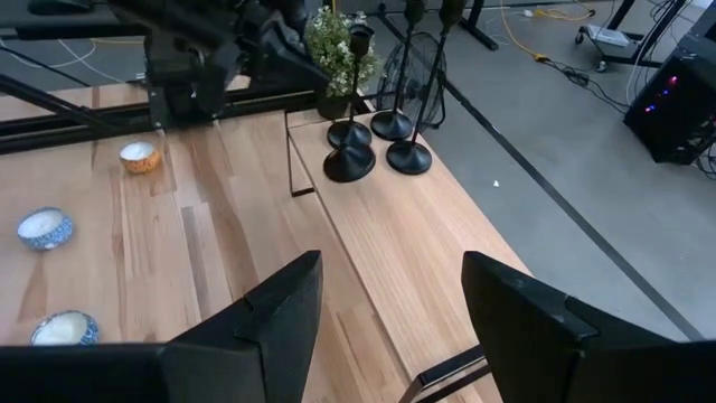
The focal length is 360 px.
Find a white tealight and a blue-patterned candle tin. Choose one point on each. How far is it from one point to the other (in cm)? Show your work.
White tealight: pixel (63, 330), depth ≈ 43.4 cm
Blue-patterned candle tin: pixel (46, 224), depth ≈ 52.4 cm
Gap across the image ≈ 15.9 cm
Depth gap = 52.4 − 43.4 = 9.0 cm
Total distance = √(gap across the image² + depth gap²) = √(15.9² + 9.0²) = 18.3 cm
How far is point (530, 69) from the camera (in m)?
2.946
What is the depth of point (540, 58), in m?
3.078
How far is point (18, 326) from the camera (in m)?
0.463
